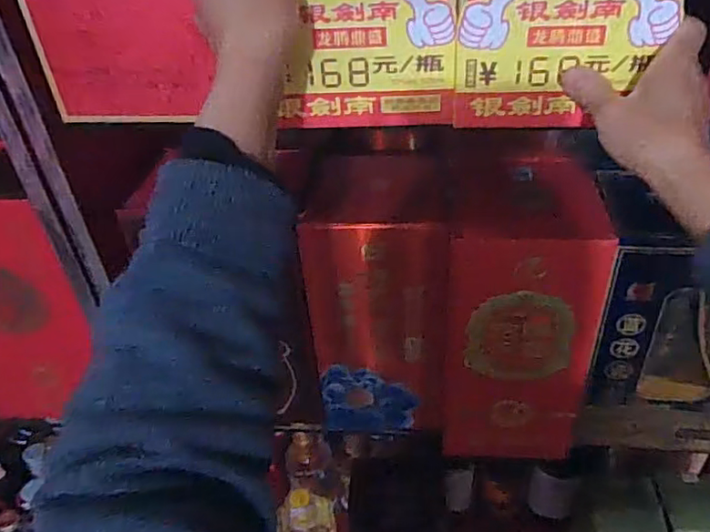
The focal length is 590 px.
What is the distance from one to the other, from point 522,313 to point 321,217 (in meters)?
0.19

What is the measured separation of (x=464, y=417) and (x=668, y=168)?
0.34 meters

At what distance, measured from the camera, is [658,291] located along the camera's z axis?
19.50 inches

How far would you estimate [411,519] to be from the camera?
0.74 m

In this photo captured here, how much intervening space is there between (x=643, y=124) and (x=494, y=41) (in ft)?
0.35

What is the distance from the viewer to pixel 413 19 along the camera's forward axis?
0.38m

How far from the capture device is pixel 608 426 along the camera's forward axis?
0.60m

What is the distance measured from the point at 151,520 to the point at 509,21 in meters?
0.34

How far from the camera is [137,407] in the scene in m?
0.27

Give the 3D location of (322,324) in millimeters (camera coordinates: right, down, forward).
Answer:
(-32, 58, 587)

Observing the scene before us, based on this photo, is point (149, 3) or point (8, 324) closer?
point (149, 3)

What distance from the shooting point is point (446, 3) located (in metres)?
0.37

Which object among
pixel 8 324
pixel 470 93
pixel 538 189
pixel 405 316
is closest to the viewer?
pixel 470 93

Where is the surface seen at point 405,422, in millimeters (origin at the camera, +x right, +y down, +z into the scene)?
(58, 178, 672)

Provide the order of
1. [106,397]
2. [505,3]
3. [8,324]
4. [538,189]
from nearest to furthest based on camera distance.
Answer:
[106,397] → [505,3] → [538,189] → [8,324]

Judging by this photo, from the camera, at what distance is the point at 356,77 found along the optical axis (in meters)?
0.41

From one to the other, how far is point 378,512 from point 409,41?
59.3cm

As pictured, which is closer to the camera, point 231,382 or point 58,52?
point 231,382

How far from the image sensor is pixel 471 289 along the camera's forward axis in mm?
487

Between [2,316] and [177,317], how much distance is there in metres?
0.45

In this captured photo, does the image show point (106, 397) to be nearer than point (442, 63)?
Yes

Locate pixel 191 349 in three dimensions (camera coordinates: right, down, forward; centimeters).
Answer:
(-7.8, 4.0, 28.9)

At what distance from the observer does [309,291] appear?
22.21 inches
